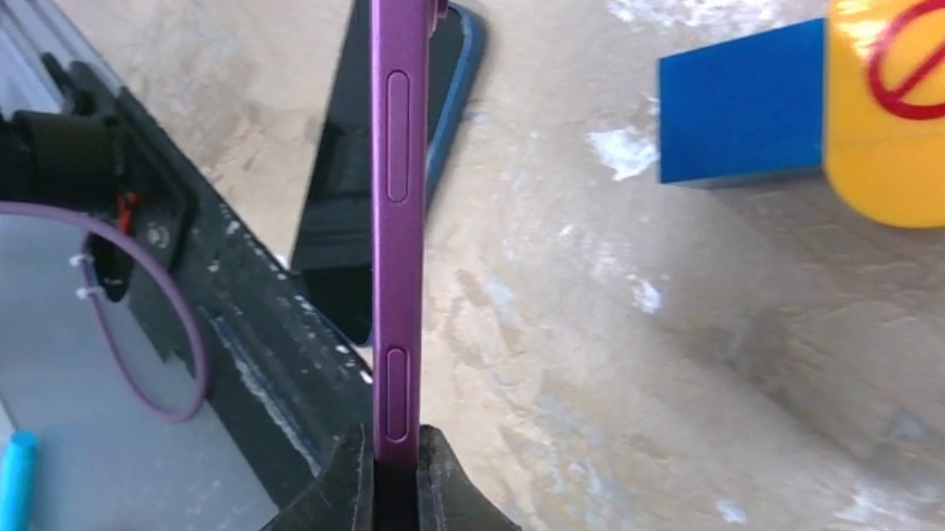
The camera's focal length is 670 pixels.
**For a two-finger grasp, how wide is the blue block?**
The blue block: about 3.7 cm.

**What is the distance between the camera and the blue block?**
About 15.9 cm from the camera.

**Length of the straight line joining the blue block near <740, 85> and the pink-rimmed phone near <399, 290>?**
Looks like 11.2 cm.

